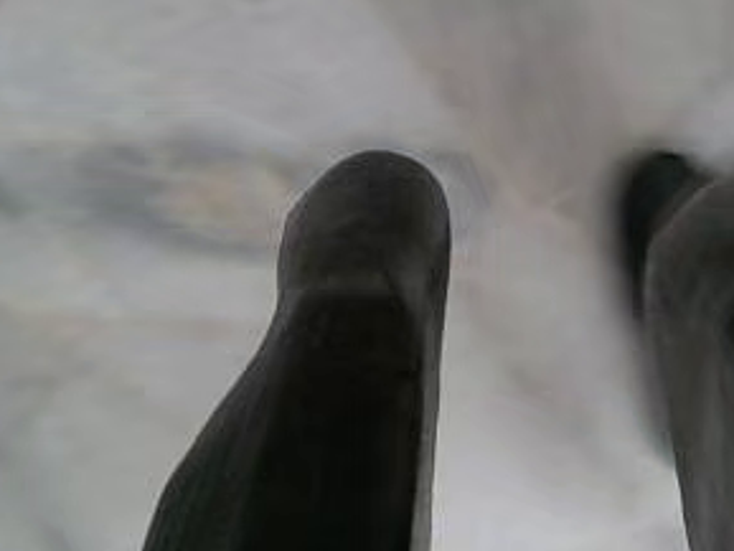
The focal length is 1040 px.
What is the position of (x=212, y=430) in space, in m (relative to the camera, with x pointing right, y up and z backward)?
(-0.010, -0.010, -0.071)

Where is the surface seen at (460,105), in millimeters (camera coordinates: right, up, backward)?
(56, 102, -610)

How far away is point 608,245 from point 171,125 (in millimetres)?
274

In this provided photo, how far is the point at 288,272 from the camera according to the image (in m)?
0.09

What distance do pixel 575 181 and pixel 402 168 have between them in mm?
520

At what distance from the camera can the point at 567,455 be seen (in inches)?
25.49

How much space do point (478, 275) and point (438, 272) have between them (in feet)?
1.77

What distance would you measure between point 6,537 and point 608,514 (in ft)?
1.30

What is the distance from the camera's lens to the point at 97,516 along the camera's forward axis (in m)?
0.71

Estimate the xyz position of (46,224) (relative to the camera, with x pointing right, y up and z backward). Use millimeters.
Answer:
(-198, 33, -671)

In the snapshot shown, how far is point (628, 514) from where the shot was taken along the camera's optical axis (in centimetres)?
65.0

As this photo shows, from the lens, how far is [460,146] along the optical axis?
615 millimetres

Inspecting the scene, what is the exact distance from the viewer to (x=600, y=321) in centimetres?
62.4

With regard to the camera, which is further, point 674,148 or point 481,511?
point 481,511

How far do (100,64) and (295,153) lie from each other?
0.13m

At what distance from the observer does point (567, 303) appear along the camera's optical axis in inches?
24.59

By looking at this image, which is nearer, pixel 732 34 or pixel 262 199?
pixel 732 34

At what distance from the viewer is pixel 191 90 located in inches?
25.00

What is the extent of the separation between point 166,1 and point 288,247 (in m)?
0.57

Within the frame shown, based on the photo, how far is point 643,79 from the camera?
587mm
